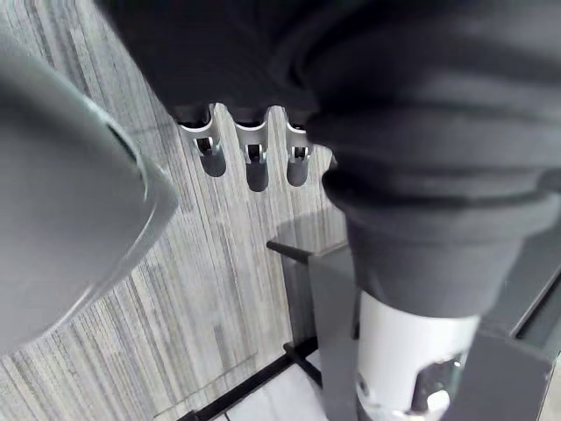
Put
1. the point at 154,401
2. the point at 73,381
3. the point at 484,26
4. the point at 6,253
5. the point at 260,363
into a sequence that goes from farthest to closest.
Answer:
the point at 260,363, the point at 154,401, the point at 73,381, the point at 6,253, the point at 484,26

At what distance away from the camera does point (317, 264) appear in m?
0.583

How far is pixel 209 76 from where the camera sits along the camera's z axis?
2.81 inches

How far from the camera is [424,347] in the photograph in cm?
6.6

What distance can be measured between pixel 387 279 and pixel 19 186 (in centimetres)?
12.0

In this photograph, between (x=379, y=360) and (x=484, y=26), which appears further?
(x=379, y=360)

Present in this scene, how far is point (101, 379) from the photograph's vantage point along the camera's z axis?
1.889ft

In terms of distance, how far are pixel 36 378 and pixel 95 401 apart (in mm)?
136

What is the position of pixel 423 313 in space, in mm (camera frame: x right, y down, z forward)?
(32, 22, 62)

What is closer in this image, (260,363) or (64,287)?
(64,287)

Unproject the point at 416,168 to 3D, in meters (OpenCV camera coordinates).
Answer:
(0.025, -0.010, 0.050)

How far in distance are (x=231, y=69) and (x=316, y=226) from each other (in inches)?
31.32

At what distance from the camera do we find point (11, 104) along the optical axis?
0.301 ft

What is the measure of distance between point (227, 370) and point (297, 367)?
0.686 ft

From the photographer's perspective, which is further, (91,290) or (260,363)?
(260,363)

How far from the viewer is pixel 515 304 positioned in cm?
29.3

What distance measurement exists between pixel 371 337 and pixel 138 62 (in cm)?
9.8

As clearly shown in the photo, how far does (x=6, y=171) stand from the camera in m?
0.085

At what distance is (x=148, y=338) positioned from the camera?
0.618 m

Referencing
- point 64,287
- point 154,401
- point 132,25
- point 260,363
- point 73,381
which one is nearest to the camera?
point 132,25

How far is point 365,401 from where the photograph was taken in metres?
0.084

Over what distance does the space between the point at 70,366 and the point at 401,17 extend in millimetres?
749

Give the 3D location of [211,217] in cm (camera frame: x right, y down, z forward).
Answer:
(-18.4, -0.4, 64.2)
